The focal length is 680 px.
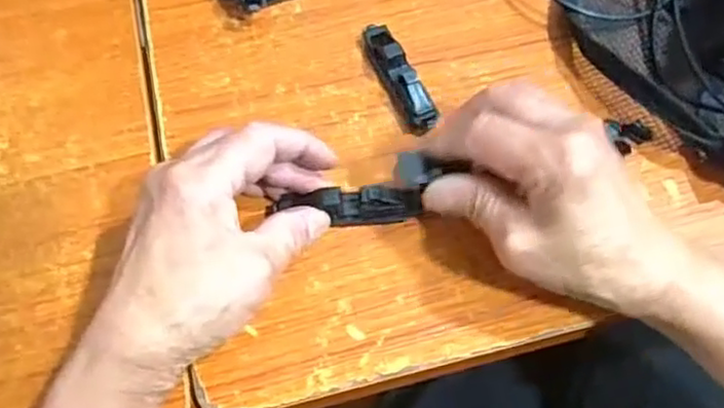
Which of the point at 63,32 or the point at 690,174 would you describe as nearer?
the point at 690,174

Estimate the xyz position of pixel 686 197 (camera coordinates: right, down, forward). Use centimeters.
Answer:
(18.5, -0.4, 37.8)

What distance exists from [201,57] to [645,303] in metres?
0.291

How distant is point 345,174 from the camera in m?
0.387

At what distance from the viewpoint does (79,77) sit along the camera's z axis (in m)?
0.425

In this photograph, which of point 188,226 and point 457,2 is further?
point 457,2

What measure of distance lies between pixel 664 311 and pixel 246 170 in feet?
0.654

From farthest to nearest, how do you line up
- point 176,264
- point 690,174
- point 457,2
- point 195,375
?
point 457,2 > point 690,174 > point 195,375 > point 176,264

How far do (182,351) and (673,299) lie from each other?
8.55 inches

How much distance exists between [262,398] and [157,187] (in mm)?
113

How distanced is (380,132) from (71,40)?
20.8cm

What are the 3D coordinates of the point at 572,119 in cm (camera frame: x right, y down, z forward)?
(9.5, -3.8, 30.2)

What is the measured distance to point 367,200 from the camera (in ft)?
1.191

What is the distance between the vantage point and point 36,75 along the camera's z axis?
1.403 ft

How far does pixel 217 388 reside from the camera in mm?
336

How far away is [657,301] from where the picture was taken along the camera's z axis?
0.972 feet

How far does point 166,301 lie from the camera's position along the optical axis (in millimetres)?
296

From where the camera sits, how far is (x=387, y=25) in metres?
0.430

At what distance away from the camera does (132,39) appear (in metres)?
0.433

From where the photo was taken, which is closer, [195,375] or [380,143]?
[195,375]

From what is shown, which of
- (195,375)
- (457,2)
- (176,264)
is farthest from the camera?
(457,2)

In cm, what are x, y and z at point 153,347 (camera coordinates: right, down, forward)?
(-8.8, 6.1, 29.6)

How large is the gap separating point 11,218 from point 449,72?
26.4cm
